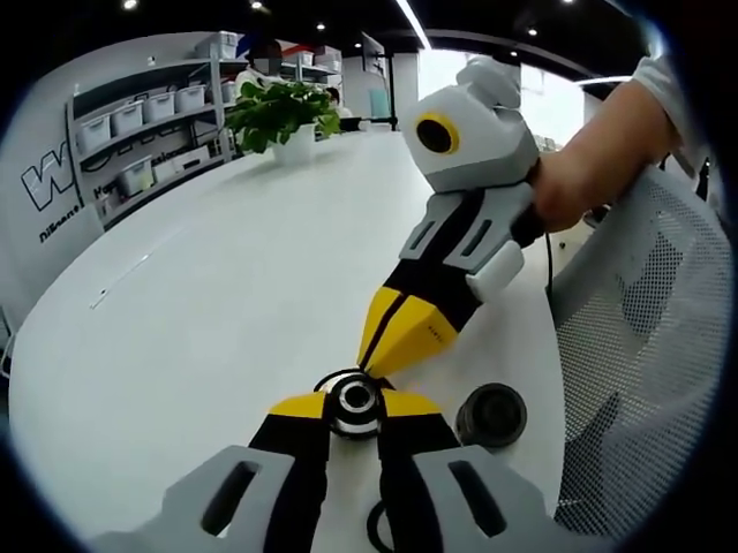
Please compute the straight-line distance between the metal wheel at pixel (354, 400) and pixel (235, 153). Report lengths in cm. A rough figure will do.
about 273 cm
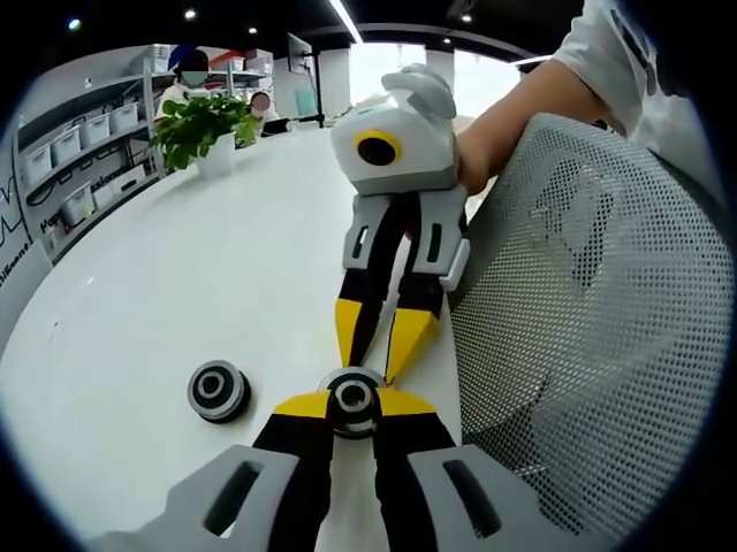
Please compute the straight-line distance between the wheel at pixel (351, 400) and pixel (274, 139). Report lengths in cm. A rough figure will do.
about 148 cm
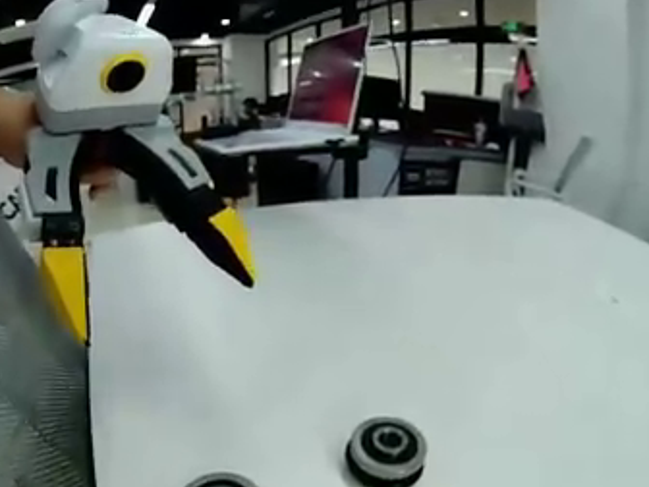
Please compute the straight-line distance between pixel (516, 457) and the open laptop at pixel (327, 78). Report lengths in cm. A rough figure will do.
about 78 cm
